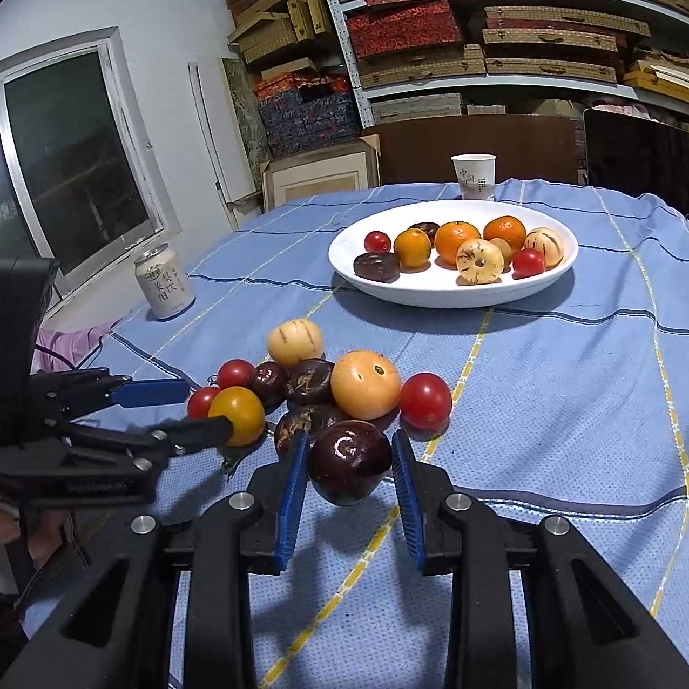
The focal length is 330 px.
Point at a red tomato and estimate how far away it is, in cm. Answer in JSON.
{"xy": [425, 395], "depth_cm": 17.2}
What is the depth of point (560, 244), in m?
0.25
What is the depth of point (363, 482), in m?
0.11
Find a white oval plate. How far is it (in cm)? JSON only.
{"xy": [419, 290], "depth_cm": 23.2}
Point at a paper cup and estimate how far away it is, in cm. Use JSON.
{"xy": [473, 168], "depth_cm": 42.6}
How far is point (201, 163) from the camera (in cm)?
126.3
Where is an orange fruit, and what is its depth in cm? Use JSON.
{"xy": [452, 234], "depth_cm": 28.9}
